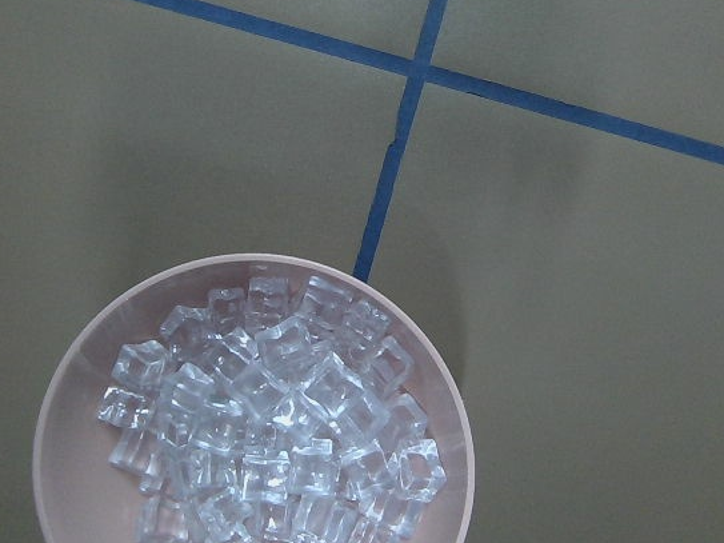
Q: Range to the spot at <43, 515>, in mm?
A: 277 millimetres
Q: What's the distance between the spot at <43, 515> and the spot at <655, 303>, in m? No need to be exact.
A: 0.35 metres
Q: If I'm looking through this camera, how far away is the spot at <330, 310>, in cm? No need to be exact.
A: 31 centimetres
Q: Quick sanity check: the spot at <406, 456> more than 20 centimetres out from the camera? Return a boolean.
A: true
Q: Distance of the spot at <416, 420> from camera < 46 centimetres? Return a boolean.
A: true
